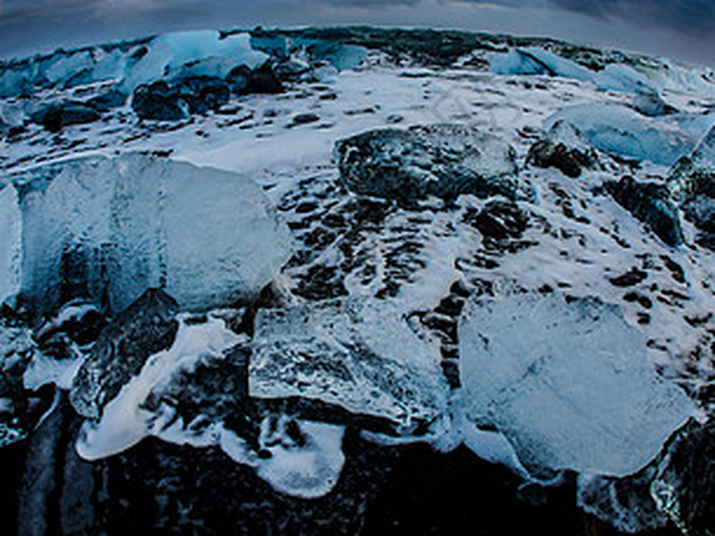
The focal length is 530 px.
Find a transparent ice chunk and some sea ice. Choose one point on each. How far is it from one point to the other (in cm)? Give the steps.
Transparent ice chunk: at (148, 235), depth: about 123.6 cm
Sea ice: at (566, 385), depth: about 96.1 cm
Difference in the image plane: about 92.5 cm
Depth difference = 123.6 - 96.1 = 27.5 cm
Straight-line distance = sqrt(difference in the image plane^2 + depth difference^2) = sqrt(92.5^2 + 27.5^2) = 96.5 cm
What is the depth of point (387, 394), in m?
0.971
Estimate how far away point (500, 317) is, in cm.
101.4
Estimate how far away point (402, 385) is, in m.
0.989
